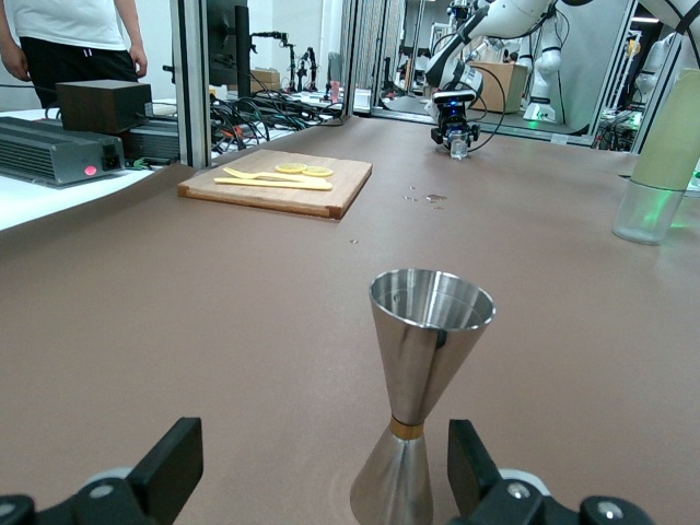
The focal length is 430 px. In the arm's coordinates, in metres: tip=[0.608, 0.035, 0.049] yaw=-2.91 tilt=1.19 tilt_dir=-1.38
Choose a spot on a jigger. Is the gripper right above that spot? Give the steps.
Jigger: pixel (431, 314)
Going straight down, the gripper lands: below the picture
Offset right in the picture ~ 0.040 m
Offset up in the picture ~ 0.031 m
Picture right, in the arm's axes = (cos(yaw), sin(yaw)) = (cos(-2.91), sin(-2.91)) = (-0.973, -0.230)
Picture up, in the arm's axes = (-sin(yaw), cos(yaw)) = (0.230, -0.973)
Move = offset right * picture right + offset up * picture up = 0.040 * (-0.973, -0.230) + 0.031 * (0.230, -0.973) = (-0.032, -0.039) m
New position = tip + move = (0.608, 0.035) + (-0.032, -0.039) = (0.576, -0.004) m
Distance to move = sqrt((-0.032)**2 + (-0.039)**2) = 0.050 m
Lined up (within 0.02 m)? 0.050 >= 0.02, so no
